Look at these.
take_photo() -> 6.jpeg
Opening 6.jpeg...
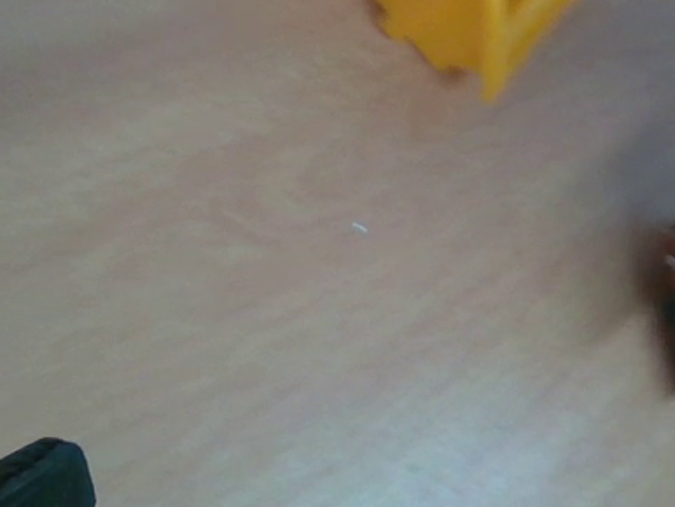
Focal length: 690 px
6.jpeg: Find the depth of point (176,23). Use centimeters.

30.1 cm

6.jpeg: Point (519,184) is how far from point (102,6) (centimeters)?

21.7 cm

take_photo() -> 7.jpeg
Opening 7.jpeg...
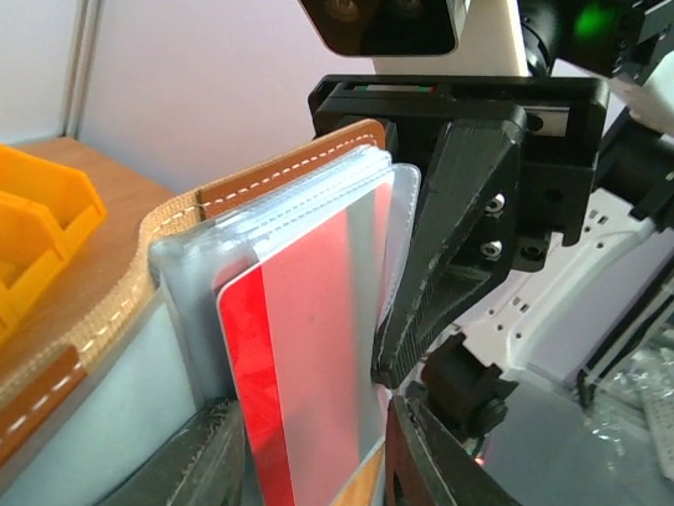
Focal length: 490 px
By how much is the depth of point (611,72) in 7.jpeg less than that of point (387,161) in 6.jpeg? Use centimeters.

9.9 cm

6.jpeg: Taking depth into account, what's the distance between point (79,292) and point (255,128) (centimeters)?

10.1 cm

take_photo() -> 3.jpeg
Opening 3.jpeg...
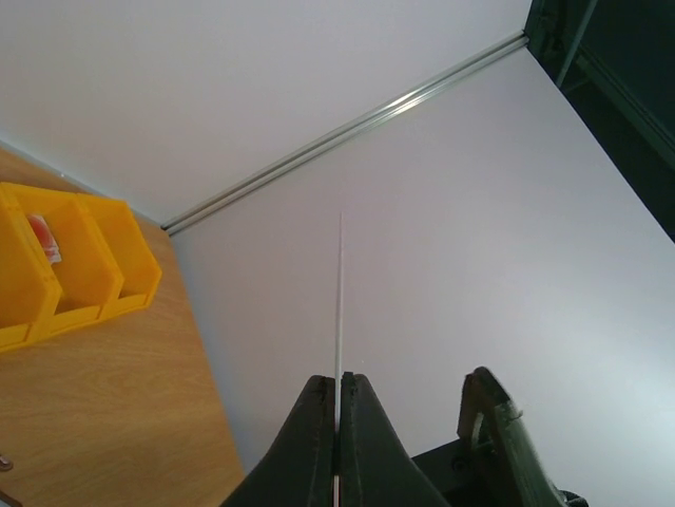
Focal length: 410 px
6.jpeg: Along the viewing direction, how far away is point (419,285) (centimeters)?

32.6 cm

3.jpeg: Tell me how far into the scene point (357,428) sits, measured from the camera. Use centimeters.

6.7 cm

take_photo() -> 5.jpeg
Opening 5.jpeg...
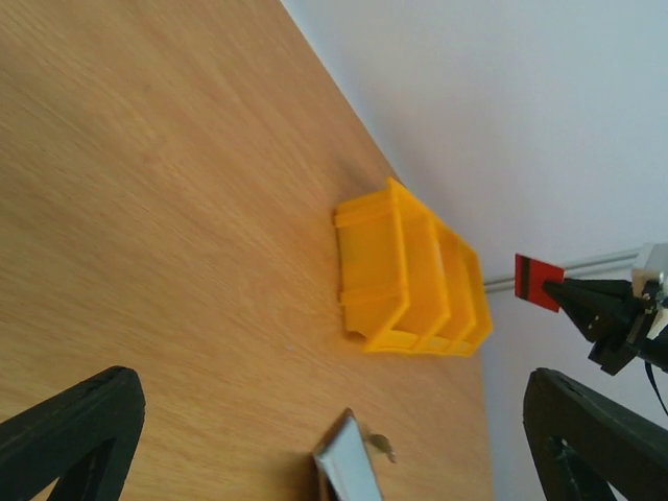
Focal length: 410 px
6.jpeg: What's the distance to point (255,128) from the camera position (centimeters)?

30.7 cm

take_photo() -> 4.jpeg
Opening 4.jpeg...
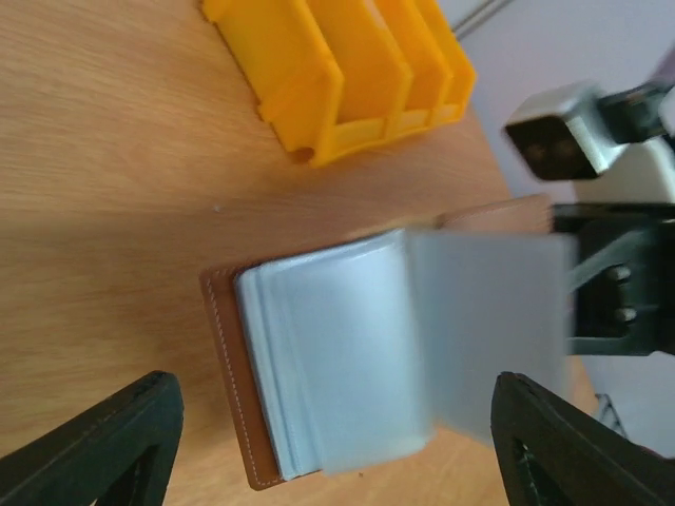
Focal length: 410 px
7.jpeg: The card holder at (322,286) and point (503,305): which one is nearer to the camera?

The card holder at (322,286)

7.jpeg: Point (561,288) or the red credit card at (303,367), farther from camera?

Point (561,288)

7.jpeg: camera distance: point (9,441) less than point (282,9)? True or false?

True

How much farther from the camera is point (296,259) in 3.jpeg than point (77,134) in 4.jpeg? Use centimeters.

69.8 cm

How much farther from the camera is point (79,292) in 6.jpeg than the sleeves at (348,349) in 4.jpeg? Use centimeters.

11.1 cm

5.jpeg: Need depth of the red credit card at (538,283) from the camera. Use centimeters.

46.8 cm

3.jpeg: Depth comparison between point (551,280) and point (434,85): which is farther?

Point (434,85)

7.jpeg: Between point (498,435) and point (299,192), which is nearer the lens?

Point (299,192)

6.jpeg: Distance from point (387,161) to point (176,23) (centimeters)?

11.3 cm

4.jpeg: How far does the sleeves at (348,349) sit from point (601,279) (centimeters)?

12.5 cm

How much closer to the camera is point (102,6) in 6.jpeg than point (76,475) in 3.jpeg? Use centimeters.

17.1 cm

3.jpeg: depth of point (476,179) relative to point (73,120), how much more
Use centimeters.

23.2 cm

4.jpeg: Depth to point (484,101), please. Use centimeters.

78.6 cm

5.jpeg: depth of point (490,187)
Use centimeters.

74.2 cm

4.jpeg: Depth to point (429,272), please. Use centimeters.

16.3 cm

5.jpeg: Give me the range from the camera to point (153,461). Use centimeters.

22.6 cm

